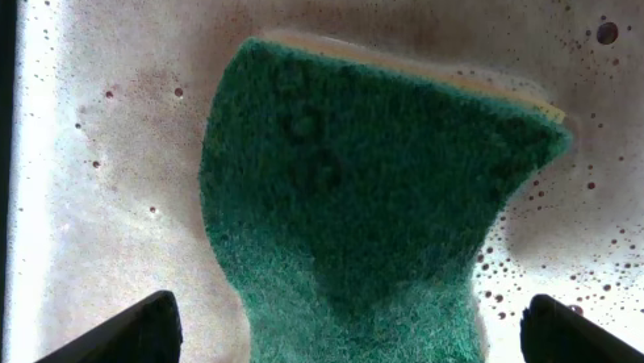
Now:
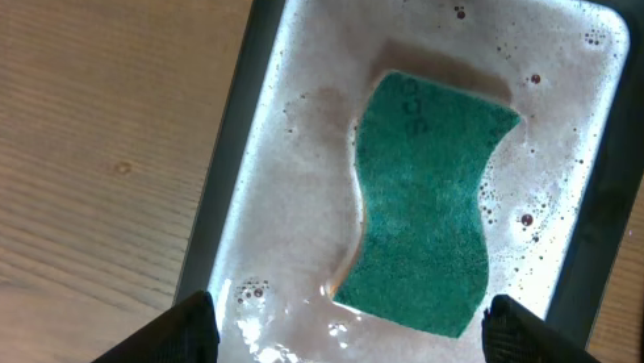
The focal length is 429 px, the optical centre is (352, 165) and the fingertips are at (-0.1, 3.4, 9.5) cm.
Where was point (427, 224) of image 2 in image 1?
out of view
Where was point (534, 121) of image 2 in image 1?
[597, 127]
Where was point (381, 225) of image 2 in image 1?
[273, 356]
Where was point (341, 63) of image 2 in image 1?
[174, 16]
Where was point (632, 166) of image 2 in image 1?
out of view
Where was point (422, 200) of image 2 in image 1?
[342, 327]
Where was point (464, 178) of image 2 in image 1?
[437, 269]
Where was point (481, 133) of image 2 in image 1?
[474, 175]
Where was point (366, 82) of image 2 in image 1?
[224, 55]
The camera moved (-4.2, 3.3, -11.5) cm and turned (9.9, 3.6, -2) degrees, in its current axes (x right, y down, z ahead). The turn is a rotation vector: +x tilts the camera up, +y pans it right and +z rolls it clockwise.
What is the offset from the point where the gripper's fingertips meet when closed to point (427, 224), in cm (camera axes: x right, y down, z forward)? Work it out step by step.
In image 1: out of view, so can't triangulate
Estimated depth ≈ 20.1 cm
Right of the camera = (x - centre x) * depth / focal length = (427 - 352) * 20.1 / 429 = 3.5 cm
Down from the camera = (y - centre y) * depth / focal length = (224 - 165) * 20.1 / 429 = 2.8 cm
Offset = (right, down, depth) - fingertips = (3.5, 2.8, 20.1) - (-0.1, 3.4, 9.5) = (3.6, -0.6, 10.6) cm
If I closed now, would that point be between the fingertips? no
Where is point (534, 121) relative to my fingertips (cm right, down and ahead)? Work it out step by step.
In image 1: (597, 127)
Lens distortion: small
Without the rotation = (597, 127) rotated by (-9.9, -3.6, 2) degrees = (563, 209)
Parallax in y = 209 - 121 = 88 px
Pixels from centre = 209 - 165 = 44 px
Depth = (focal length * move down - pixels from centre * move ahead) / parallax = (429 * 3.3 - 44 * (-11.5)) / 88 = (1415.7 - (-506)) / 88 = 1921.7 / 88 = 21.8 cm
Right of the camera = (x - centre x) * depth / focal length = (534 - 352) * 21.8 / 429 = 9.2 cm
Down from the camera = (y - centre y) * depth / focal length = (121 - 165) * 21.8 / 429 = -2.2 cm
Offset = (right, down, depth) - fingertips = (9.2, -2.2, 21.8) - (-0.1, 3.4, 9.5) = (9.3, -5.6, 12.3) cm
If I closed now, would that point be between the fingertips? no
